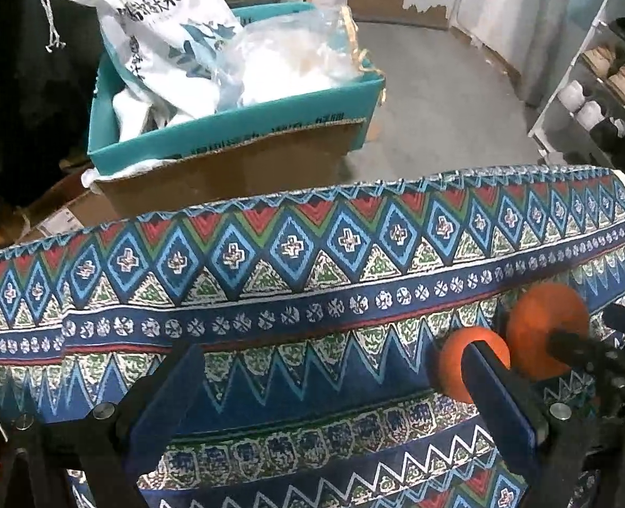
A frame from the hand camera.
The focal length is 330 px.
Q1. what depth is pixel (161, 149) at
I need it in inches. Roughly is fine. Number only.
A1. 12

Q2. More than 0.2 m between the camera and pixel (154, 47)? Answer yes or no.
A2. yes

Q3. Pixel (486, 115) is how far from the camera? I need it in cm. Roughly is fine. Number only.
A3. 93

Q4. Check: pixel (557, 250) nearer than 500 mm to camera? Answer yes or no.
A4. yes

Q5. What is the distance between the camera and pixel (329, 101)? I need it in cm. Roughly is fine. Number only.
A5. 34

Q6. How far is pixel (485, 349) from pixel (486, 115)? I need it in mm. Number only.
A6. 1121

